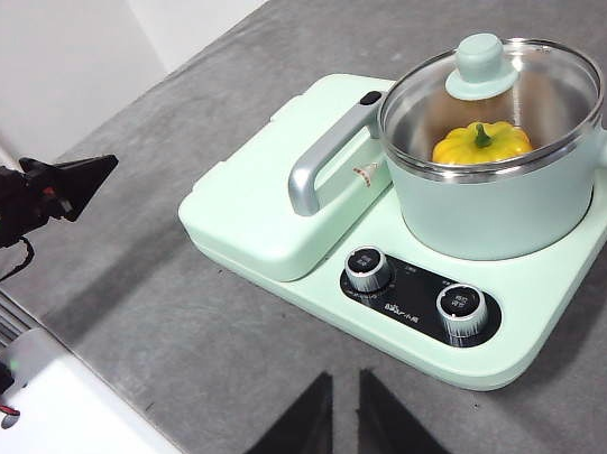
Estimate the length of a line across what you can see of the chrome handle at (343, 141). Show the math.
True size ≈ 12.9 cm
Edges: (292, 203), (384, 93)
Size in the image = √((384 - 292)² + (203 - 93)²) = 143 px
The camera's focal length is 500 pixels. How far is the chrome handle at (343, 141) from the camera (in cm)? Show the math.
Depth = focal length · true size / size in the image = 500 · 12.9 / 143 = 45.1 cm
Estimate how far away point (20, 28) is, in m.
1.247
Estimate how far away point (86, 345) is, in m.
0.529
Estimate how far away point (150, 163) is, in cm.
74.0
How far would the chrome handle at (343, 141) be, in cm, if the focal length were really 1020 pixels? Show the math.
Depth = focal length · true size / size in the image = 1020 · 12.9 / 143 = 92.0 cm
